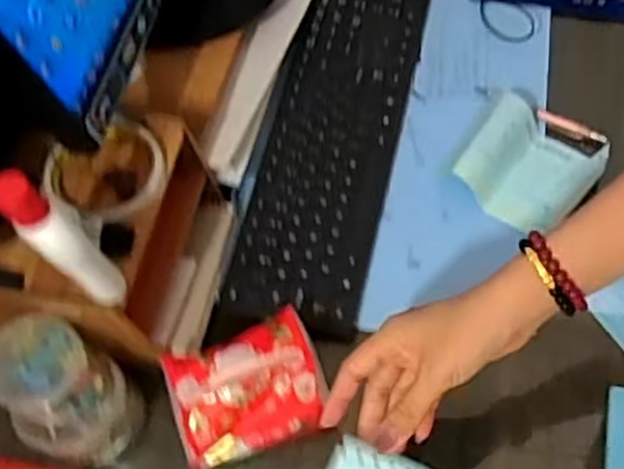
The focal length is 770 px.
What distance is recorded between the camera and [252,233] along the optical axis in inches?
28.62

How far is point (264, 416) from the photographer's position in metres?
0.617

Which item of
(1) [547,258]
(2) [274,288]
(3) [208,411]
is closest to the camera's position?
(1) [547,258]

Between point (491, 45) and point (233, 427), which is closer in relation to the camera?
point (233, 427)

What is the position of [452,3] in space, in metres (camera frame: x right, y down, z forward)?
(0.156, -0.255, 0.845)

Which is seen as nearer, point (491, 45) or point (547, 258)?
point (547, 258)

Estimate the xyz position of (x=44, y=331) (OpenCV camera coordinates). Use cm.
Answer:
(-20.1, 7.5, 62.4)

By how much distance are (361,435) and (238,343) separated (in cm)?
13.8

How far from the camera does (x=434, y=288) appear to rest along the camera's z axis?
70.5 cm

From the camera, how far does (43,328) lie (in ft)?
2.048

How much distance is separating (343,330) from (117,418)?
7.95 inches

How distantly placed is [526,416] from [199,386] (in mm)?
401

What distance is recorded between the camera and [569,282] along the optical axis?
1.507 feet

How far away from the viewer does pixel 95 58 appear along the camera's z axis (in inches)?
23.36

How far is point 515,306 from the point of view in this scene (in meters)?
0.476

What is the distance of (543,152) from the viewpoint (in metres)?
0.744

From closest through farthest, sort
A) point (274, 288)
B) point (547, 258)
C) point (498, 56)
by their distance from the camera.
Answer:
point (547, 258) < point (274, 288) < point (498, 56)

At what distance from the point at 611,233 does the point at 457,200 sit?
0.294m

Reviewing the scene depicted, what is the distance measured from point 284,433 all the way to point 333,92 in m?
0.354

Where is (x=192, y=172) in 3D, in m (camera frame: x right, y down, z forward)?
(-0.103, -0.055, 0.707)

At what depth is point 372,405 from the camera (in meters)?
0.539

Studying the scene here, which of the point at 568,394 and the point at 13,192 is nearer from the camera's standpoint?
the point at 13,192

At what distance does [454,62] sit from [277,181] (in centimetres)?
23.7
